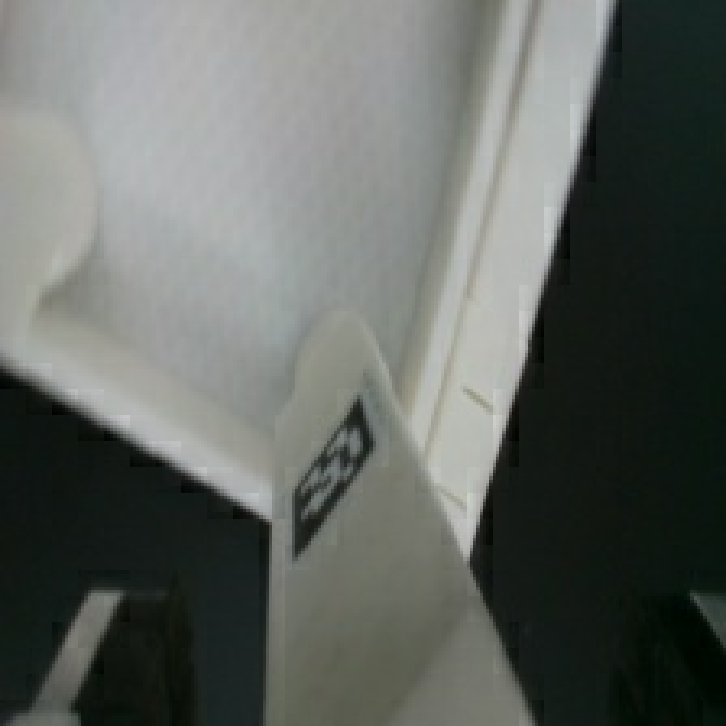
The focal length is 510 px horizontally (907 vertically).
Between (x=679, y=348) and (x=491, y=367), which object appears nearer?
(x=491, y=367)

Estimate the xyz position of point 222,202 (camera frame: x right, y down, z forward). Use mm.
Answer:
(-49, -29, 171)

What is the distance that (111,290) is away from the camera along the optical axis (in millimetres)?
171

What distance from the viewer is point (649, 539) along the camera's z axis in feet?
0.685

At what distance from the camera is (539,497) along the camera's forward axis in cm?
20.1

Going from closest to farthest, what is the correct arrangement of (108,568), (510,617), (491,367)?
(491,367) → (108,568) → (510,617)

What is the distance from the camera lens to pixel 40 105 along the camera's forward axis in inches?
6.36

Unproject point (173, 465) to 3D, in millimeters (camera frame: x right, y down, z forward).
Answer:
(-69, 22, 182)

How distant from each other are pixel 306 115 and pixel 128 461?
92mm

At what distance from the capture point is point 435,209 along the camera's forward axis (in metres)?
0.179

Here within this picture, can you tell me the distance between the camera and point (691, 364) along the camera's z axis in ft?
0.659

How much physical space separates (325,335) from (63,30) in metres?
0.098

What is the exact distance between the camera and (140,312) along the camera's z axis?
17.3cm

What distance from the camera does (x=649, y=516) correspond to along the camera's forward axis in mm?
207

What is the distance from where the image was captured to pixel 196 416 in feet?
0.573

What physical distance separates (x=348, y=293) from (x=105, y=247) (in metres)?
0.080

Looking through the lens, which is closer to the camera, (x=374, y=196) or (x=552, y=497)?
(x=374, y=196)

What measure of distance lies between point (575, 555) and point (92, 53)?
0.660 ft

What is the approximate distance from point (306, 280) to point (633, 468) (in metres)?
0.135

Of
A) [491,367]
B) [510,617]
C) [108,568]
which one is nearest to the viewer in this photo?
[491,367]

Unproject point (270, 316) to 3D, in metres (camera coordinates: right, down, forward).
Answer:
(-0.034, -0.008, 0.178)

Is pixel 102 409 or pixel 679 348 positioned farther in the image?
pixel 679 348

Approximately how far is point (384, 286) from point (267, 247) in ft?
0.135
